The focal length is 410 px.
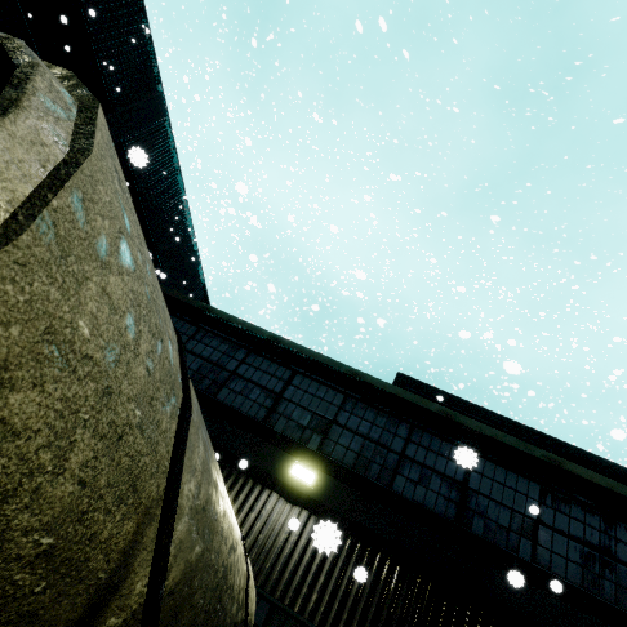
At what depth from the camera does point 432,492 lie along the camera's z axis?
762 centimetres

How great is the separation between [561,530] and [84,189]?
29.0 feet

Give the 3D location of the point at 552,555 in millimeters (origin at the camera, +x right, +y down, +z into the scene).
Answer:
(3904, 3922, 7008)

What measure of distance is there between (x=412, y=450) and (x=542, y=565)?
2.57 metres

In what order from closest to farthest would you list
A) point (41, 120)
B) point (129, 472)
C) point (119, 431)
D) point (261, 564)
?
point (41, 120) < point (119, 431) < point (129, 472) < point (261, 564)

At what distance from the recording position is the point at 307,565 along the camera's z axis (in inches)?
264

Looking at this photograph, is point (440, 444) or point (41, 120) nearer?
point (41, 120)

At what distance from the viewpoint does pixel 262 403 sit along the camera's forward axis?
28.6ft

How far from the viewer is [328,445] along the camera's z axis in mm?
8141

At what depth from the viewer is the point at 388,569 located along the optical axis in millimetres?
6690

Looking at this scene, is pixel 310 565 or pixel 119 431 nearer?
pixel 119 431

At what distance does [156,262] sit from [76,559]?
1964 cm

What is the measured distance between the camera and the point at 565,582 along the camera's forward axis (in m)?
6.64

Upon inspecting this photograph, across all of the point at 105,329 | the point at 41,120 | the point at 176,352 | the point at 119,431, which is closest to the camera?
the point at 41,120

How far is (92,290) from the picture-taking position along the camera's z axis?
1.01 m

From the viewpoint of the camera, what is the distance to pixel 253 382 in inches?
356

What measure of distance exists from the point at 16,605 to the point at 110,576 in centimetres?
36

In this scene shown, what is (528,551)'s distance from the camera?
7.03 m

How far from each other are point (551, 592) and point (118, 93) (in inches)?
699

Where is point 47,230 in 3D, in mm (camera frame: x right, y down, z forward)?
(-539, -170, 825)

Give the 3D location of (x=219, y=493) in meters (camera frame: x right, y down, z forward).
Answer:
(-0.60, 1.15, 2.74)

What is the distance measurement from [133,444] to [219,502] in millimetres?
1574

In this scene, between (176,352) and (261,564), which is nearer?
(176,352)
